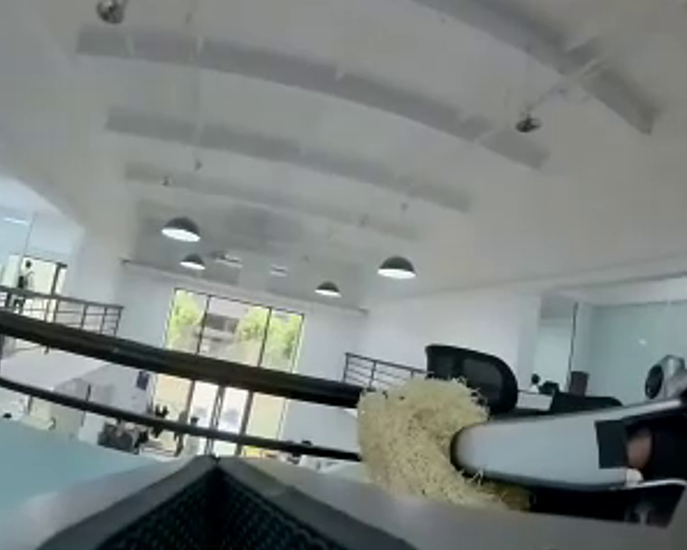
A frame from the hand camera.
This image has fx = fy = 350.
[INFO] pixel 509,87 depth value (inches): 128.4
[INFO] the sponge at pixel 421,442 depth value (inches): 6.7
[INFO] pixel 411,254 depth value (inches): 281.0
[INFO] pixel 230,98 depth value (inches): 144.9
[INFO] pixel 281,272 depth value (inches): 283.7
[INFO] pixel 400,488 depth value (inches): 6.3
